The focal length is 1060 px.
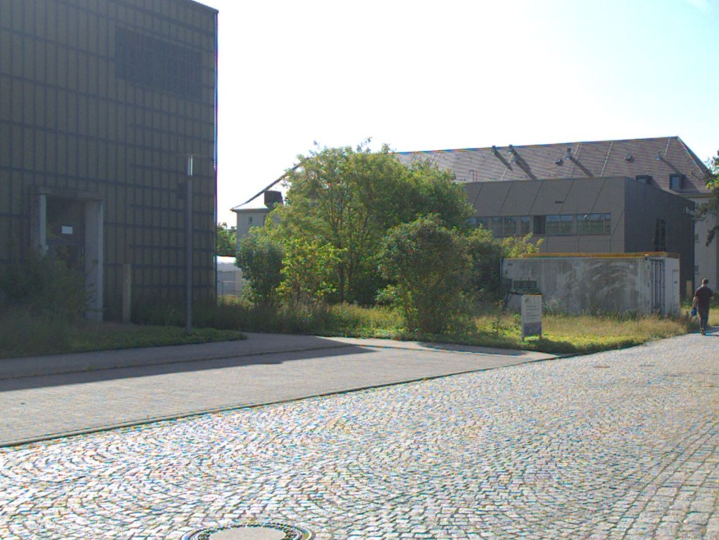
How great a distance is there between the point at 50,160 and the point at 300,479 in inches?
954

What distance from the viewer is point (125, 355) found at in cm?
2078

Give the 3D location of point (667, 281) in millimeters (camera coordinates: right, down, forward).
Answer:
(12233, 415, 41069)

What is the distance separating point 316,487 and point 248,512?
1019 millimetres

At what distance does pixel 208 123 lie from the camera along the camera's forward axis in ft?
121

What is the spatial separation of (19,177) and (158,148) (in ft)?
18.8

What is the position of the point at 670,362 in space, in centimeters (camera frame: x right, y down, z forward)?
(651, 185, 2162)

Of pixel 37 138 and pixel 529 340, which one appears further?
pixel 37 138

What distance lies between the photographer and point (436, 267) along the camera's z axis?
27516 mm

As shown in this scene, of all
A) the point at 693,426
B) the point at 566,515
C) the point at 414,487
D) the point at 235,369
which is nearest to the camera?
the point at 566,515

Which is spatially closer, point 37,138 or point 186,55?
point 37,138

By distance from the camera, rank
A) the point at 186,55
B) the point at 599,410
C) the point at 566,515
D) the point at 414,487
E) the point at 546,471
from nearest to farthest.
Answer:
the point at 566,515, the point at 414,487, the point at 546,471, the point at 599,410, the point at 186,55

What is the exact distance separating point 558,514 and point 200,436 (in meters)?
4.67

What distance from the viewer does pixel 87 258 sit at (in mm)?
31886

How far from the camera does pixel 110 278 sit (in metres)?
32.7

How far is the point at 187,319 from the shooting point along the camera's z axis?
30755 mm

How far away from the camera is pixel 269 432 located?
11.0 m

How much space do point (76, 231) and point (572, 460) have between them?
1009 inches

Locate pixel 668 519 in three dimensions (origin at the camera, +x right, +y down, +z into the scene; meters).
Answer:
(2.03, 1.57, 6.80)

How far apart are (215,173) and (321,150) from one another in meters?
8.47

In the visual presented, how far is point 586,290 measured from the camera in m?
39.9

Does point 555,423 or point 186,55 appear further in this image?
point 186,55

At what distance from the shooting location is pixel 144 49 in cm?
3399
